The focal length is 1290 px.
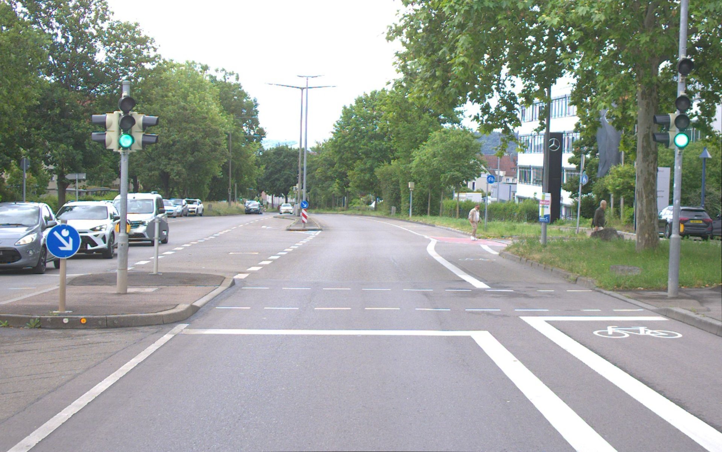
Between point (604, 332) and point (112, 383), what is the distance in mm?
6570

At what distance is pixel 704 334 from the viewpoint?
14.9 m

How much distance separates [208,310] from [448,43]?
11.6 metres

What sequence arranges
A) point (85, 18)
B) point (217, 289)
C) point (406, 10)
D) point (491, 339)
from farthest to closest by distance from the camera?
point (85, 18)
point (406, 10)
point (217, 289)
point (491, 339)

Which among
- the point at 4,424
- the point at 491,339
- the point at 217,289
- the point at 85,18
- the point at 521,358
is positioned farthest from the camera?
the point at 85,18

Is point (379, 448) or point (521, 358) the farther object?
point (521, 358)

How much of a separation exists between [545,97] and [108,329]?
2236cm

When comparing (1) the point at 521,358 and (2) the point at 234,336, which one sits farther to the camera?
(2) the point at 234,336

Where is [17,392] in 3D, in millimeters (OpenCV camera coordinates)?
(-2709, 1350, 10230)

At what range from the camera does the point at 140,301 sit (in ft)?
60.5

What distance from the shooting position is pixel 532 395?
10.1 metres

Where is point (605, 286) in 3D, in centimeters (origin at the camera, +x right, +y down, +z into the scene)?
(428, 111, 2228)

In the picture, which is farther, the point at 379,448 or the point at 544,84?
the point at 544,84

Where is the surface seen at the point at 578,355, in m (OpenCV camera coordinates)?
(2.20, 1.33, 12.88)

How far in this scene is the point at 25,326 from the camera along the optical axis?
15159 millimetres

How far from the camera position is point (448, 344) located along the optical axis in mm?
13807

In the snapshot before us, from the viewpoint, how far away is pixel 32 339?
13.9 metres

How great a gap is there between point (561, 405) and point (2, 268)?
20.4 meters

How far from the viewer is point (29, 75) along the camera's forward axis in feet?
146

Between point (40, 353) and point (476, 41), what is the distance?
43.1 ft

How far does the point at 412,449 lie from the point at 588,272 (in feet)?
56.2

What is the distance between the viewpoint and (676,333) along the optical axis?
14964 mm

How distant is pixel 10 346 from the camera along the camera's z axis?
13265 millimetres
